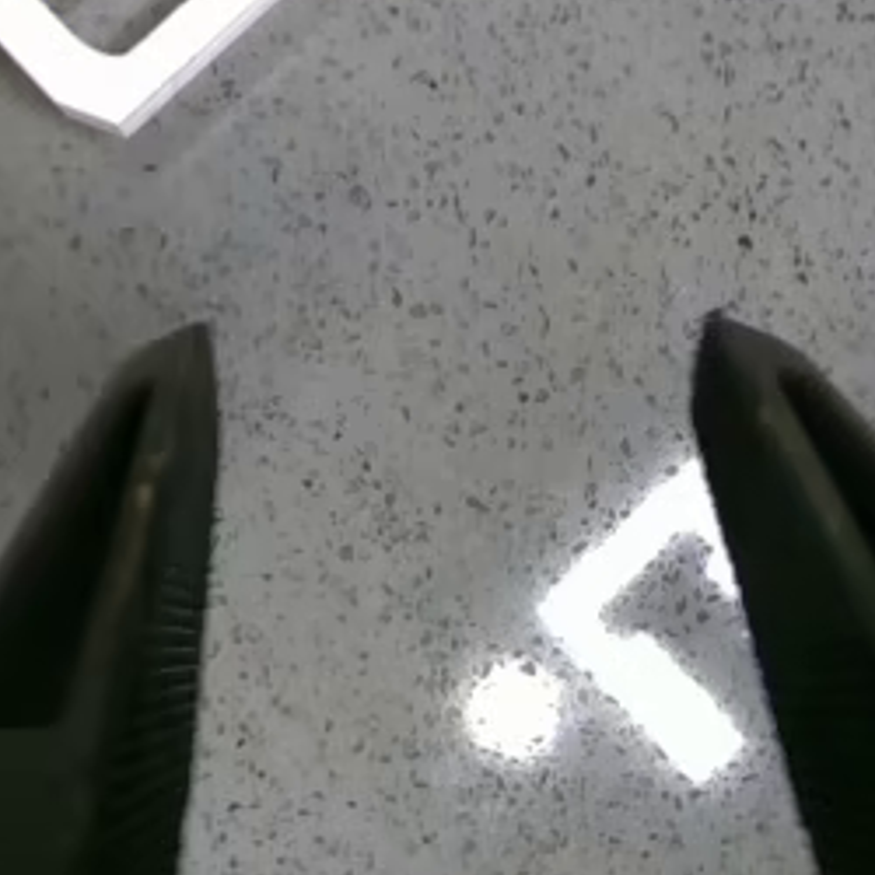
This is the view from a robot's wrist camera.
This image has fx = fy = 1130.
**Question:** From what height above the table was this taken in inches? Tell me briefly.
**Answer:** The camera is at 12.4 in.

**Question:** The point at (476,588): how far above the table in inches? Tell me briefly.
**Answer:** It's 0.0 in up.

